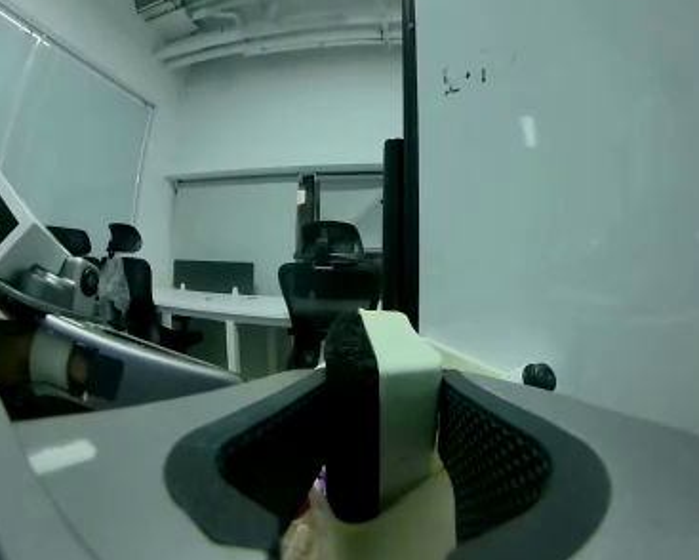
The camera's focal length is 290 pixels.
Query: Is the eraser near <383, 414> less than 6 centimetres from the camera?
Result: nope
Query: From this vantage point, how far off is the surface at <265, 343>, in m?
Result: 2.070 metres
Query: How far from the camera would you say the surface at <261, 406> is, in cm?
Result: 8.2 centimetres
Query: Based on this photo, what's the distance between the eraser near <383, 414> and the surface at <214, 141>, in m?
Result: 2.718 metres
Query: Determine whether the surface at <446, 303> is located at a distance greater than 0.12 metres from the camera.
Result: yep
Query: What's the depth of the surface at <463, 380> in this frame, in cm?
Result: 9.6 centimetres
